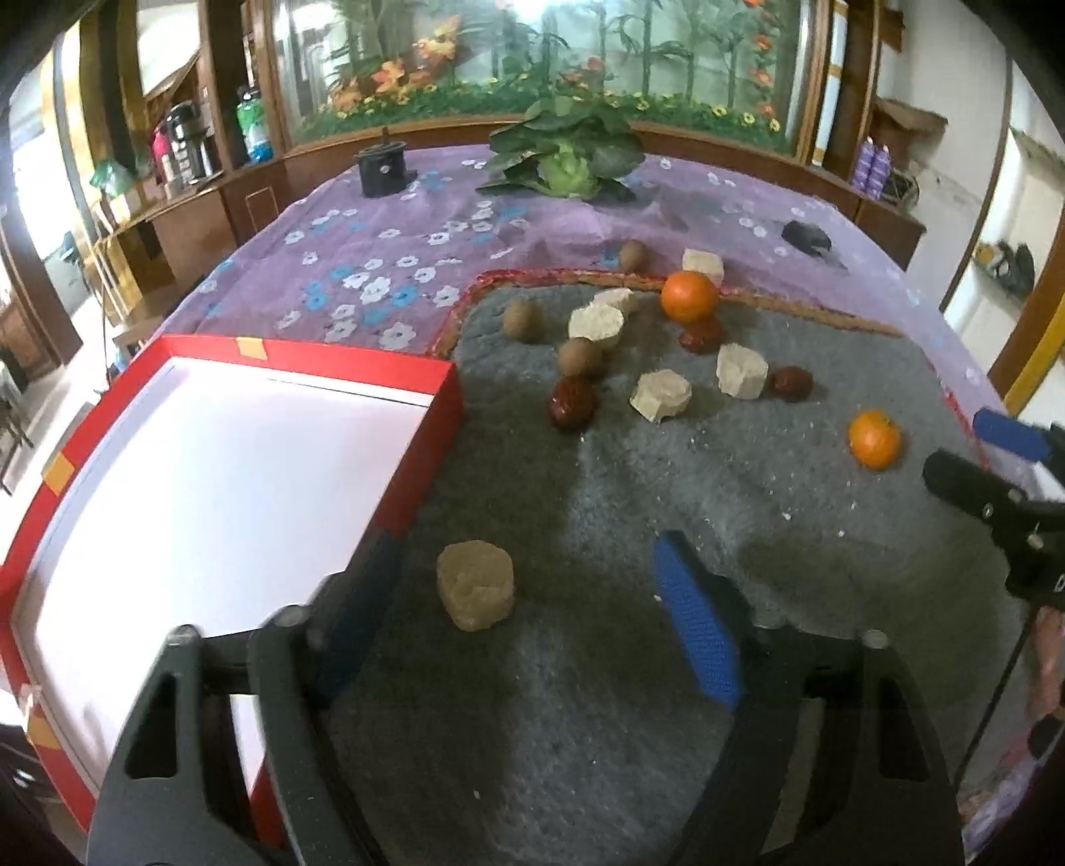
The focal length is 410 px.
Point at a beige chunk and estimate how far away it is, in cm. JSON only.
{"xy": [474, 585], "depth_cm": 12.2}
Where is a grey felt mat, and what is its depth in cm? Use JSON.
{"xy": [599, 666], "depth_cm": 11.7}
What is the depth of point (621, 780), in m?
0.093
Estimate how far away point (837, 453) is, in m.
0.176
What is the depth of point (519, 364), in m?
0.211
